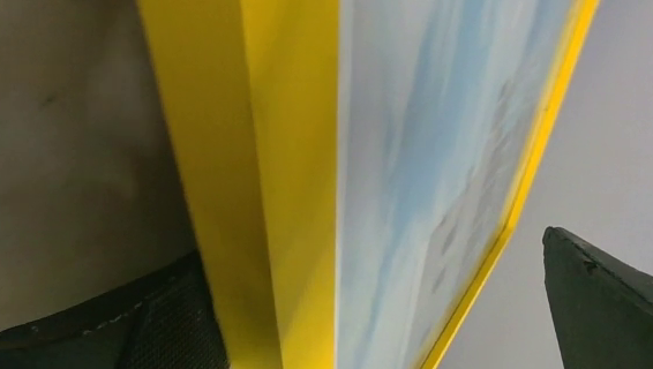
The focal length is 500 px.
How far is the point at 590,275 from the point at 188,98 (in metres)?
0.090

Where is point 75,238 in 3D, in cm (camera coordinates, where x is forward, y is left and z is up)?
(10.9, 5.0, -1.1)

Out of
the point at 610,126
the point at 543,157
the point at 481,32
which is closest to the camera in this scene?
the point at 481,32

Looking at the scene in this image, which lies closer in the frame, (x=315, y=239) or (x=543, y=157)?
(x=315, y=239)

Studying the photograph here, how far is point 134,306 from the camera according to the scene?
0.302 ft

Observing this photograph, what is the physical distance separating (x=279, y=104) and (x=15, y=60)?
4.1cm

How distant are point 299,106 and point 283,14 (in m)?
0.019

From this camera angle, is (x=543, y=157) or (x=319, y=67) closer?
(x=319, y=67)

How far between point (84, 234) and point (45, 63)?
0.038 m

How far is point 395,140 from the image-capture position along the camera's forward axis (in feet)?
0.510

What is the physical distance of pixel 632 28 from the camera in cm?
46.6

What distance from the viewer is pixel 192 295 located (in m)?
0.111

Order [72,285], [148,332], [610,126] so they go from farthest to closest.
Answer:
[610,126]
[72,285]
[148,332]

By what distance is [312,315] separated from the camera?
0.134 m

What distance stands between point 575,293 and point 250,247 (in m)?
0.076

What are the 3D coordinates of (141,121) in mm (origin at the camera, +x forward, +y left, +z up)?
(108, 37, 13)

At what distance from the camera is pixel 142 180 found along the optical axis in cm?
11.5

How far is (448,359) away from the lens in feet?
1.840

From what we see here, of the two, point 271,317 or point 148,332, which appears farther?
point 271,317

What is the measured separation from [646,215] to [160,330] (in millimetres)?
503

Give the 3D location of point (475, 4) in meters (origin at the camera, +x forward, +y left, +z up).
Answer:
(0.163, -0.051, 0.062)

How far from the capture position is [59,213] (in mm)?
103

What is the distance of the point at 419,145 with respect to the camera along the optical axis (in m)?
0.175
